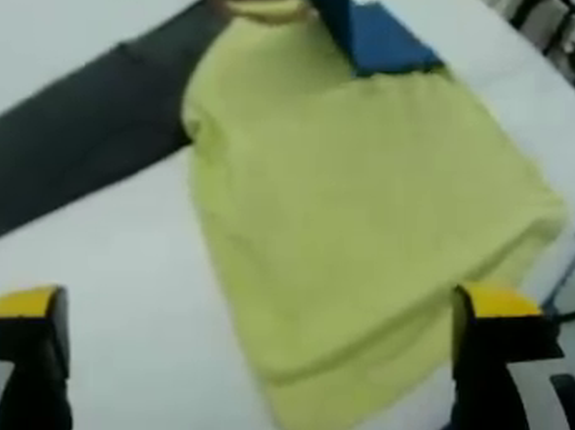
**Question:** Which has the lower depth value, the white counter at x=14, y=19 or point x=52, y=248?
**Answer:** Point x=52, y=248.

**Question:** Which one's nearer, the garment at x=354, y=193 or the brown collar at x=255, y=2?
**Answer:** The garment.

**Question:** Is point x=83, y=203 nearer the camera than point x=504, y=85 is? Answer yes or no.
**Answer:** Yes.

